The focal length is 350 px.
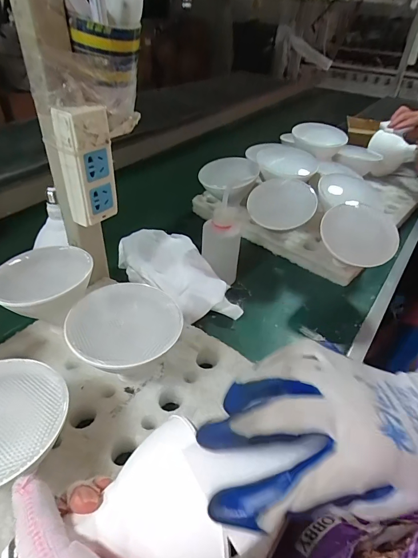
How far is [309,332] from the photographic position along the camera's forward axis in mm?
536

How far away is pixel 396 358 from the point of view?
109.3cm

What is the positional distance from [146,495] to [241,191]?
0.545 m

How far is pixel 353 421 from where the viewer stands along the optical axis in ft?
0.615

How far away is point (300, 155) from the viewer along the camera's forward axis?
73.9cm

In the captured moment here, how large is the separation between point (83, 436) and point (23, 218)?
2.143 ft

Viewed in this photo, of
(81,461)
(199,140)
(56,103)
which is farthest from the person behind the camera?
(199,140)

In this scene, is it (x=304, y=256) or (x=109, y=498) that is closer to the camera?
(x=109, y=498)

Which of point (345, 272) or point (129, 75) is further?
point (345, 272)

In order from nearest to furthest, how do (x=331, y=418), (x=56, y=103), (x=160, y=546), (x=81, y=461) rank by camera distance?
(x=331, y=418)
(x=160, y=546)
(x=81, y=461)
(x=56, y=103)

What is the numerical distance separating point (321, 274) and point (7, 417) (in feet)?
1.746

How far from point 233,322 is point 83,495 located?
0.341 meters

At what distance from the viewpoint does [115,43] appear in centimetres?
36.8

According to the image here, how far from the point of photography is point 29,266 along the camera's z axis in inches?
17.80

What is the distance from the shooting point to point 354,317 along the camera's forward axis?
0.565 m

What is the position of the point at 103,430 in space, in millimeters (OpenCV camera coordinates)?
(-107, 155, 361)

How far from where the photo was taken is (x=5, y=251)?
86.3 centimetres

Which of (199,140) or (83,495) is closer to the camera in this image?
(83,495)

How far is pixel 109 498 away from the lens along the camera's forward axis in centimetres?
23.0

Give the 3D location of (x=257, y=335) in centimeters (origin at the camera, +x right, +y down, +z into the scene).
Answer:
(7.2, 8.4, 52.8)

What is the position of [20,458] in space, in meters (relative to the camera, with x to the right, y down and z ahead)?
(-0.135, 0.128, 0.252)

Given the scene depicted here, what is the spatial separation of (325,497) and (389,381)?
83 mm

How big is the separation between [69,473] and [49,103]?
0.369m
